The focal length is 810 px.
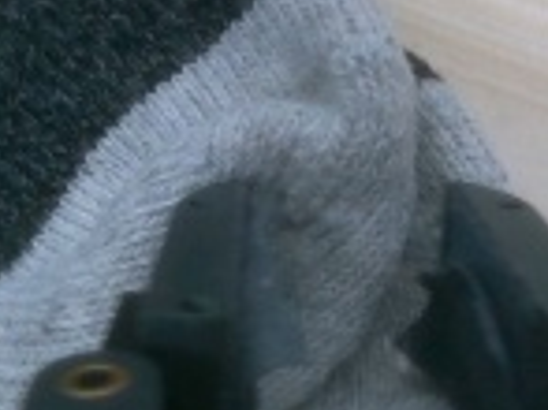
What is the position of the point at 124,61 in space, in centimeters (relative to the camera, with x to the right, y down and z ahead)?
(-2.6, -2.5, 14.2)

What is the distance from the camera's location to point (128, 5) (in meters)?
0.148

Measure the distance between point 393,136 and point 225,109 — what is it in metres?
0.028

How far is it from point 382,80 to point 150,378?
0.194ft

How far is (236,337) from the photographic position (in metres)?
0.077

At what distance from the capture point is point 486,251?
9.0cm

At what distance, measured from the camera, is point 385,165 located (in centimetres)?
11.0

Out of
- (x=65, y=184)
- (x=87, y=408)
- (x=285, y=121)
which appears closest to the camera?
(x=87, y=408)

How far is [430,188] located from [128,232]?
0.047 meters

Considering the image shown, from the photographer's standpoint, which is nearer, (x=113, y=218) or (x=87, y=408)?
(x=87, y=408)

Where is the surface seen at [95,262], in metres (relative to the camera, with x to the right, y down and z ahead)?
(-0.026, 0.008, 0.116)

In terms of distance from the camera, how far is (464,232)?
0.317 feet

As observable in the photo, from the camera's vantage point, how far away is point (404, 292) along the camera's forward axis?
12.2 cm

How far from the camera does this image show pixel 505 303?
8.4 cm

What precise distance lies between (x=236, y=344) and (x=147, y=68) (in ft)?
0.244

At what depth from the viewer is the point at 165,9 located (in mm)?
143

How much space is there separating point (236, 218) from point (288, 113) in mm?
23

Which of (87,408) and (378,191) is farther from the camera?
(378,191)

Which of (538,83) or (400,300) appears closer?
(400,300)

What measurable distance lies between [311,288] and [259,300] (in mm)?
19

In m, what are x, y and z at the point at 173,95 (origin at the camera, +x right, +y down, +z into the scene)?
(-0.017, -0.018, 0.133)

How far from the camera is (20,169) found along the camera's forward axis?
140 mm

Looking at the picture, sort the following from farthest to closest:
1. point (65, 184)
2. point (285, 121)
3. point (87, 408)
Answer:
point (65, 184) → point (285, 121) → point (87, 408)
